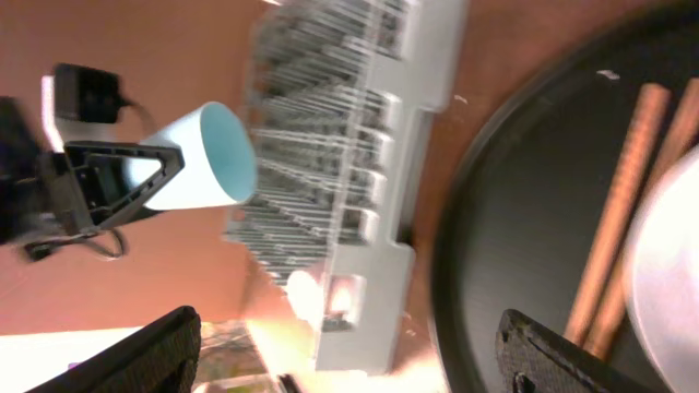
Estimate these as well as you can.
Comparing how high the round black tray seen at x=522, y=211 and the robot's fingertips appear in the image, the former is higher.
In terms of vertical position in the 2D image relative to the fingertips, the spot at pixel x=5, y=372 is further down.
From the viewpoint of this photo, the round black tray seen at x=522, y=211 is 0.291 meters away.
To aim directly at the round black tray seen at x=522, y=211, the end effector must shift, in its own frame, down.
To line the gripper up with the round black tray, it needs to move 0.144 meters to the right.
